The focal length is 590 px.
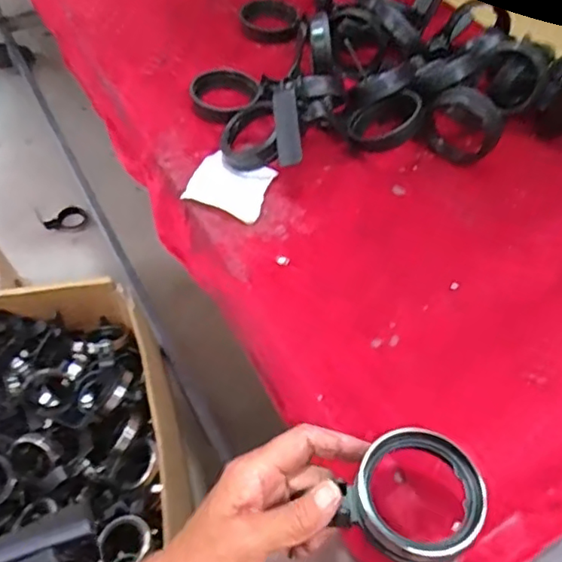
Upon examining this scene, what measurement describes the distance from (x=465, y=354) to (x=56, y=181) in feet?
4.87

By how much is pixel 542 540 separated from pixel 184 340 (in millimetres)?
1007

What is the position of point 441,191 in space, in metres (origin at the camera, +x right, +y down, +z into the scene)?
(0.150, -0.084, 0.553)

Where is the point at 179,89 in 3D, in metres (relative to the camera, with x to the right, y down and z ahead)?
(-0.109, -0.207, 0.631)

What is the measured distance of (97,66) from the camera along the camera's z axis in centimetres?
66.4

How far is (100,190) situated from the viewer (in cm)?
157.9

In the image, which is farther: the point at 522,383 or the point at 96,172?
the point at 96,172

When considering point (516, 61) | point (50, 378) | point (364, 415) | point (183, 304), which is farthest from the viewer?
point (183, 304)

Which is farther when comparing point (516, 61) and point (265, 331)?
point (516, 61)

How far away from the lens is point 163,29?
2.273ft

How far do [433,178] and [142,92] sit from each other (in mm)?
320

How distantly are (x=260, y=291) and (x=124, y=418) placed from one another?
0.50m

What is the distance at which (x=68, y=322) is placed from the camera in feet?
3.05

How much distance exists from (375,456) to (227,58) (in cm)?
50.1

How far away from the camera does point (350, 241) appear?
1.684 feet

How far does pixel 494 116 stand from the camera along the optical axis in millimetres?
545

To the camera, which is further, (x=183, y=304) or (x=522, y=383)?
(x=183, y=304)

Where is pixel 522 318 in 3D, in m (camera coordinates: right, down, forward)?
(0.190, 0.029, 0.466)

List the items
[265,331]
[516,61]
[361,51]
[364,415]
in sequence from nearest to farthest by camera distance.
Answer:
1. [364,415]
2. [265,331]
3. [516,61]
4. [361,51]

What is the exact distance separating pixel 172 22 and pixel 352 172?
1.049 feet

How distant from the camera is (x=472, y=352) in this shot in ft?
1.46

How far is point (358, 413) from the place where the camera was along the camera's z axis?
41.1 cm

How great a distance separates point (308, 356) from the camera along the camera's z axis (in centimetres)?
43.6
